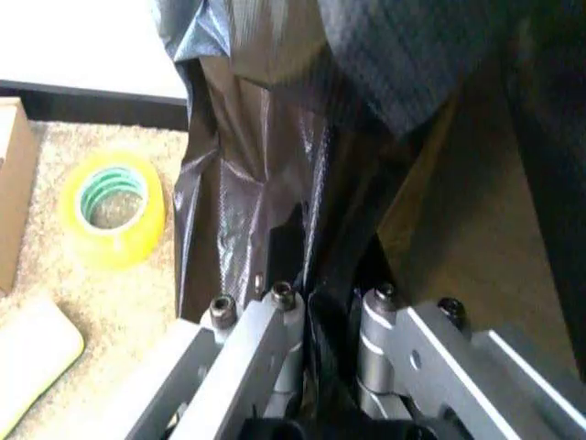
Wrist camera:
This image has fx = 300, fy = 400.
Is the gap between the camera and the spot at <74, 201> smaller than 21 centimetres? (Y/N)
N
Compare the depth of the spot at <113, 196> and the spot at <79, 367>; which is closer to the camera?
the spot at <79, 367>
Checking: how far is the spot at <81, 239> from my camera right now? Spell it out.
thirty-seven centimetres
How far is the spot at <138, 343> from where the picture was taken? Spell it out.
thirty-seven centimetres
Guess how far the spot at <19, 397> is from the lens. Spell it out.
thirty centimetres
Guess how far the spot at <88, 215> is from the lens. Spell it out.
forty centimetres
